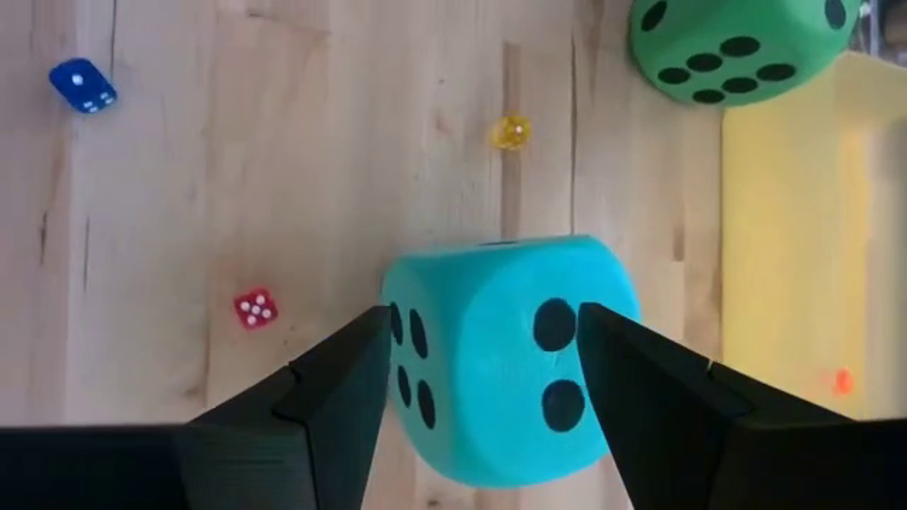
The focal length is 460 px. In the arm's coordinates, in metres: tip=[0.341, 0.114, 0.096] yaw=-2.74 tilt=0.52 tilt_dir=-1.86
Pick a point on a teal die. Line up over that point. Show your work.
Teal die: at (483, 299)
Spot straight below the gripper: (442, 318)
Offset right in the image ≈ 0.013 m
Offset up in the image ≈ 0.007 m
Image right, in the arm's axes = (cos(yaw), sin(yaw)) = (cos(-2.74), sin(-2.74)) = (-0.920, -0.391)
Image up, in the arm's axes = (-sin(yaw), cos(yaw)) = (0.391, -0.920)
Move = offset right · image right + offset up · image up = 0.013 · (-0.920, -0.391) + 0.007 · (0.391, -0.920) = (-0.009, -0.012) m
New position = tip + move = (0.341, 0.114) + (-0.009, -0.012) = (0.332, 0.102) m
Length of the move = √((-0.009)² + (-0.012)²) = 0.015 m
Lined up to begin with (within 0.02 m)? 0.015 < 0.02, so yes
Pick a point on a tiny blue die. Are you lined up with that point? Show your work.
Tiny blue die: at (80, 82)
Spot straight below the gripper: (442, 318)
Offset right in the image ≈ -0.114 m
Offset up in the image ≈ 0.079 m
Image right, in the arm's axes = (cos(yaw), sin(yaw)) = (cos(-2.74), sin(-2.74)) = (-0.920, -0.391)
Image up, in the arm's axes = (-sin(yaw), cos(yaw)) = (0.391, -0.920)
Move = offset right · image right + offset up · image up = -0.114 · (-0.920, -0.391) + 0.079 · (0.391, -0.920) = (0.136, -0.028) m
New position = tip + move = (0.341, 0.114) + (0.136, -0.028) = (0.477, 0.086) m
Length of the move = √(0.136² + (-0.028)²) = 0.139 m
Lined up (within 0.02 m)? 0.139 ≥ 0.02, so no
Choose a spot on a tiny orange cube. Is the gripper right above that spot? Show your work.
Tiny orange cube: at (512, 132)
Spot straight below the gripper: (442, 318)
Offset right in the image ≈ 0.058 m
Offset up in the image ≈ 0.084 m
Image right, in the arm's axes = (cos(yaw), sin(yaw)) = (cos(-2.74), sin(-2.74)) = (-0.920, -0.391)
Image up, in the arm's axes = (-sin(yaw), cos(yaw)) = (0.391, -0.920)
Move = offset right · image right + offset up · image up = 0.058 · (-0.920, -0.391) + 0.084 · (0.391, -0.920) = (-0.021, -0.100) m
New position = tip + move = (0.341, 0.114) + (-0.021, -0.100) = (0.320, 0.014) m
Length of the move = √((-0.021)² + (-0.100)²) = 0.102 m
Lined up (within 0.02 m)? 0.102 ≥ 0.02, so no
